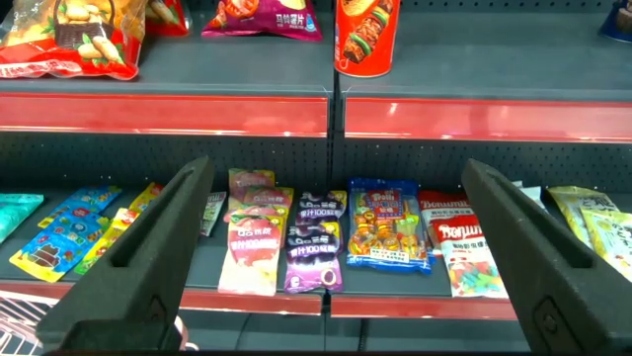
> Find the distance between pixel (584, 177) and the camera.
0.782 meters
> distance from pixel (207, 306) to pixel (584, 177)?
0.912 meters
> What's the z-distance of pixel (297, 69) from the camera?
0.364 meters
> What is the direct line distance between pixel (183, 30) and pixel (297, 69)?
0.220 meters
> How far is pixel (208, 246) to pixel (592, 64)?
0.684 meters
